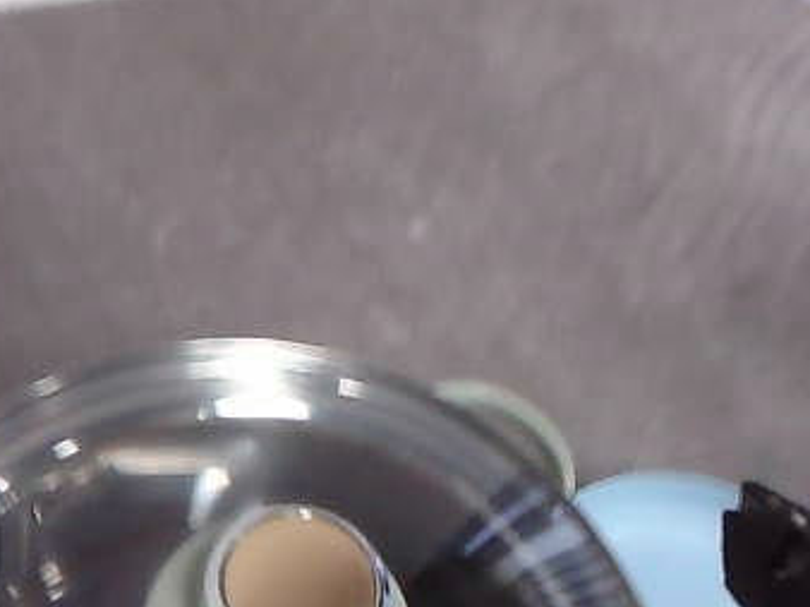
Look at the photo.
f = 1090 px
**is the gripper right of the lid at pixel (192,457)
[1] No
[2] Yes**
2

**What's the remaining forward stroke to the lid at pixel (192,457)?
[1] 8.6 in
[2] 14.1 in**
1

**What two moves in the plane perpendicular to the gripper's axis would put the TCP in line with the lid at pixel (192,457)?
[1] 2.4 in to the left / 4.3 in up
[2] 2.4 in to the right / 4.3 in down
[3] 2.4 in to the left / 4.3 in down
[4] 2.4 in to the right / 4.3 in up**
3

